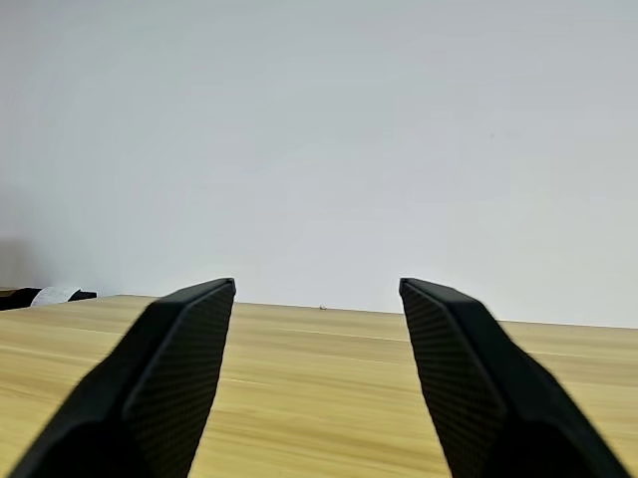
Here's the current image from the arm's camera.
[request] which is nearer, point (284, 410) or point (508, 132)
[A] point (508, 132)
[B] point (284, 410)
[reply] [B] point (284, 410)
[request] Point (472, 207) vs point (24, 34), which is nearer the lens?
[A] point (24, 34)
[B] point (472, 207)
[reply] [B] point (472, 207)
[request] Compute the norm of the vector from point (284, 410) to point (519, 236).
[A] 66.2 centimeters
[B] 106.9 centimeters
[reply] [A] 66.2 centimeters
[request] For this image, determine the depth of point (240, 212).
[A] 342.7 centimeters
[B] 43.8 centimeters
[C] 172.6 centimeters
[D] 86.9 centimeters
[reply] [D] 86.9 centimeters
